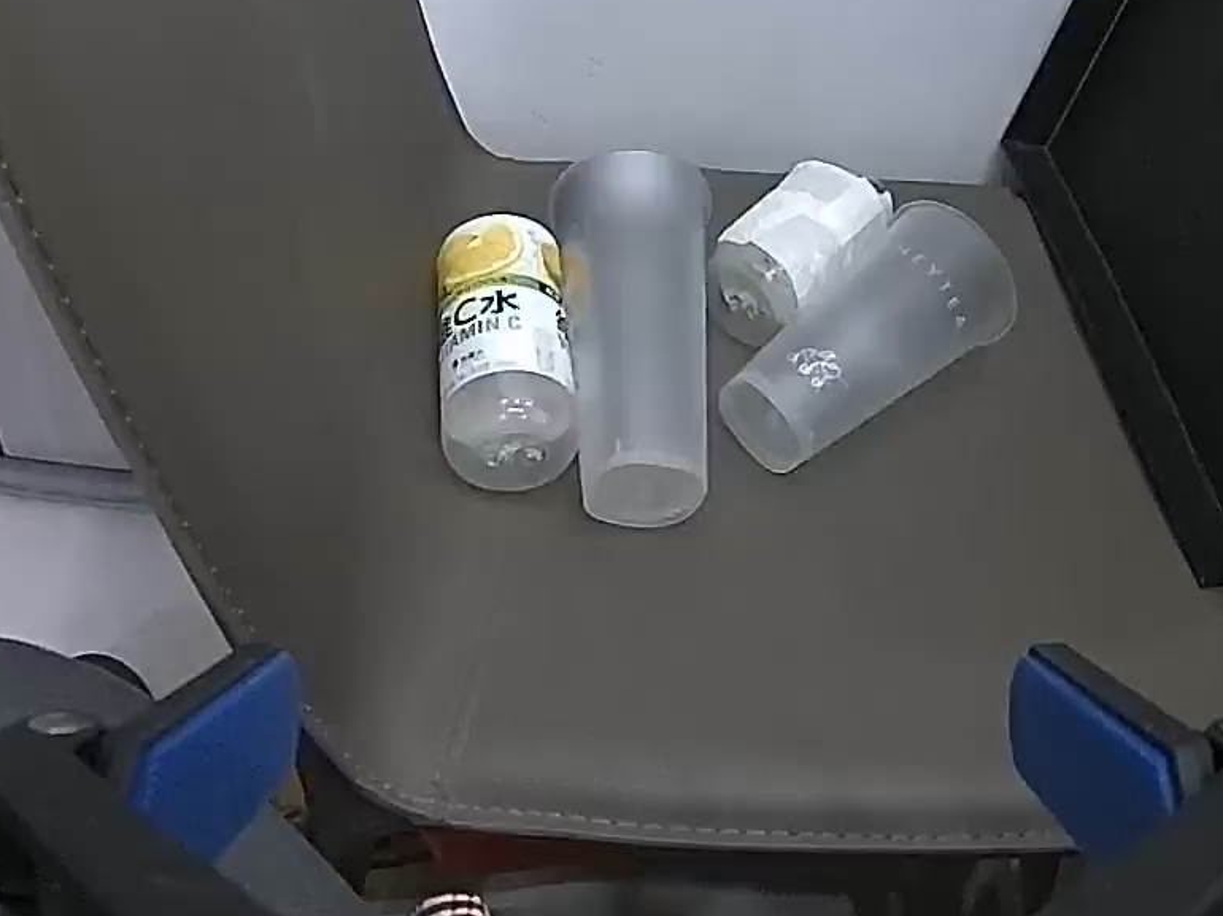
Suppose two grippers wait at opposite side edges of the image. Which one, right or left, has the longer reach to the shorter printed cup at 868,334? left
Suppose the small white-labelled bottle at 799,248 stays put and the yellow-labelled bottle at 502,351 gets nudged away from it. Seen from the camera, does the yellow-labelled bottle at 502,351 slide left or right? left
